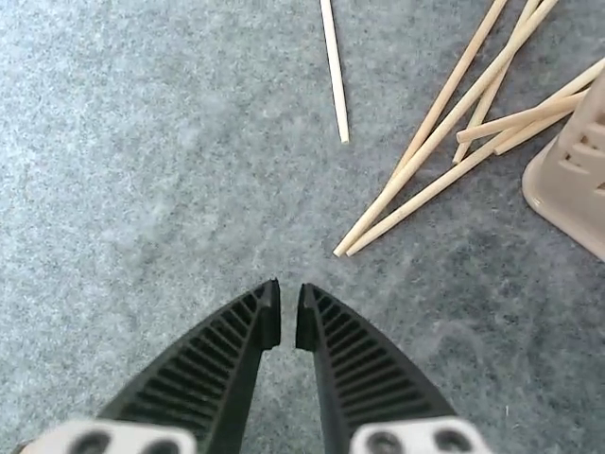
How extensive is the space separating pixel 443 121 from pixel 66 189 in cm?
24.1

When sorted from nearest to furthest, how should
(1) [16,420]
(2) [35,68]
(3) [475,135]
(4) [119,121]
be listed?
(3) [475,135]
(1) [16,420]
(4) [119,121]
(2) [35,68]

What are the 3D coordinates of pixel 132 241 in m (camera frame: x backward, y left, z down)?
(-0.259, 0.109, 0.009)

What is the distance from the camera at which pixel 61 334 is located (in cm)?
25.2

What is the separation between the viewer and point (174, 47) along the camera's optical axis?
0.966 feet

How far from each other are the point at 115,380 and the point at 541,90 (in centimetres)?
27.9

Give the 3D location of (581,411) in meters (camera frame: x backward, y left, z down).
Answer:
(-0.182, -0.115, 0.079)

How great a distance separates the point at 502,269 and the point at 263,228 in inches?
4.92

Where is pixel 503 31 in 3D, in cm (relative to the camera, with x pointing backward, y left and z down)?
(-24.5, -10.9, -11.2)

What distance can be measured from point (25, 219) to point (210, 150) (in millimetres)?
136

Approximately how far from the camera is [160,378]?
0.091m

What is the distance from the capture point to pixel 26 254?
0.275 meters

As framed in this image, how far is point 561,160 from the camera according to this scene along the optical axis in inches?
6.61

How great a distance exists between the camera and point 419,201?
0.219 metres

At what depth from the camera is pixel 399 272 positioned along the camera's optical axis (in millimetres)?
215

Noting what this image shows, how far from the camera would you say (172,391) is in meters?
0.088

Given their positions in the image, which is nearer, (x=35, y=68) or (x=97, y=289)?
(x=97, y=289)

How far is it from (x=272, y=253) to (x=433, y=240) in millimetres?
86

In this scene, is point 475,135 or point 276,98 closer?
point 475,135

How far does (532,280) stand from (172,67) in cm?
25.4

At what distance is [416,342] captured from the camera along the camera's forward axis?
20.4 centimetres

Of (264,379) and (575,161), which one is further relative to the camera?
(264,379)

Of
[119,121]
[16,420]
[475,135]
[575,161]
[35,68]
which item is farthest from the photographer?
[35,68]
